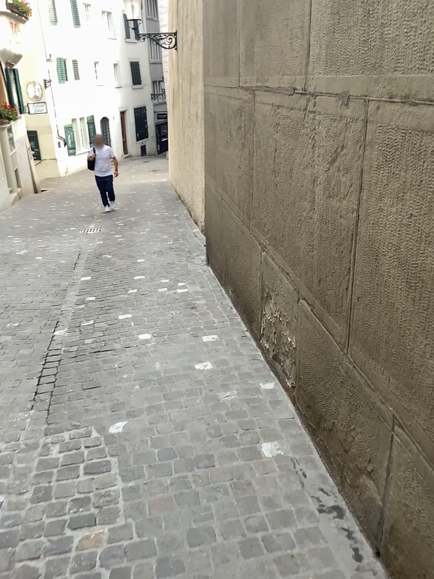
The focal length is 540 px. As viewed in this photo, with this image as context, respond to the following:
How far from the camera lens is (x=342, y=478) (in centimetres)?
217

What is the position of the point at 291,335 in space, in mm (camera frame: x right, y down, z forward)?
(383, 240, 2792)

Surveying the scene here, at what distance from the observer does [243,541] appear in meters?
1.96

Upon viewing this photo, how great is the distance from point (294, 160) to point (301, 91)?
0.32 m

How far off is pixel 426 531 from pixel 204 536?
2.76 ft

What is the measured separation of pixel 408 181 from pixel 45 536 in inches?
71.0

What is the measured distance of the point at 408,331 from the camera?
1.51 m

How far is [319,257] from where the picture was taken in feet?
7.40

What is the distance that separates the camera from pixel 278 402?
289cm

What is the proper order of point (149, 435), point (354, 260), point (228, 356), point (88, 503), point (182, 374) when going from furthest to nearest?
point (228, 356), point (182, 374), point (149, 435), point (88, 503), point (354, 260)

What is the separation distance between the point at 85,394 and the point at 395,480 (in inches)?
78.6

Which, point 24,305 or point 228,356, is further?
point 24,305

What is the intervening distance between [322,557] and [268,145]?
2009 mm

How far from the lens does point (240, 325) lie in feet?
13.3

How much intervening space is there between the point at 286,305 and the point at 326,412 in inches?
28.3

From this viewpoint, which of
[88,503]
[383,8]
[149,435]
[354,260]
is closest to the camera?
[383,8]

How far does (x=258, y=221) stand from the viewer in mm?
3372

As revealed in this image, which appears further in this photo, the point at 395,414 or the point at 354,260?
the point at 354,260

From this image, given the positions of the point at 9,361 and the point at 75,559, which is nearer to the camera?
the point at 75,559

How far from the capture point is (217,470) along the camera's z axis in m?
2.37

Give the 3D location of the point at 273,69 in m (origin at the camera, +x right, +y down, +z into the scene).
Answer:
(0.28, -1.09, 2.69)

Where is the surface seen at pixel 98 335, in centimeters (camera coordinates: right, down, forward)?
(-88, 35, 402)

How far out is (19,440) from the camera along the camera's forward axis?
107 inches
